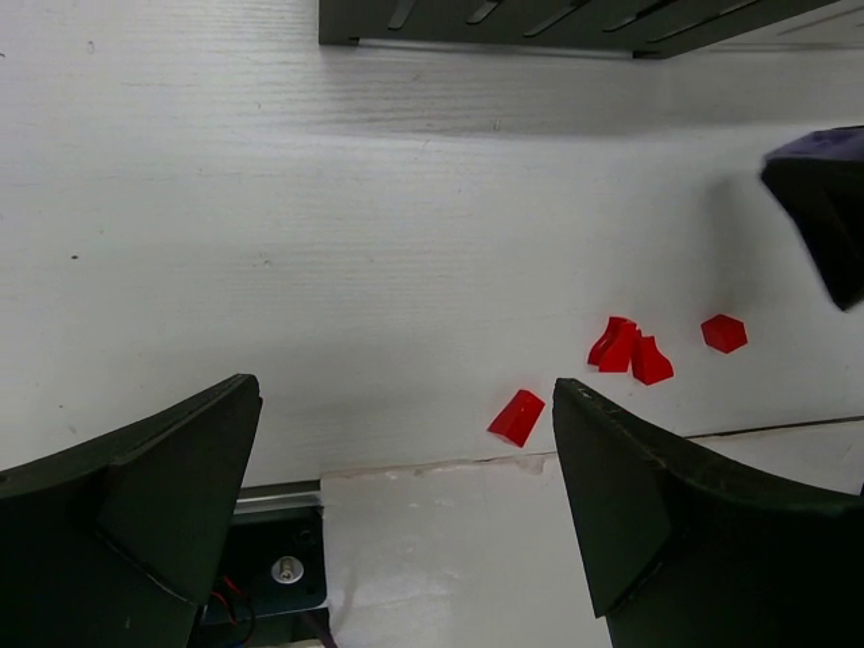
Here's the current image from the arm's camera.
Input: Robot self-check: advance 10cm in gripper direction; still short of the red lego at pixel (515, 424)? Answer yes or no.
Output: no
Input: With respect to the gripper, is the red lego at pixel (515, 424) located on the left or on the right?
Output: right
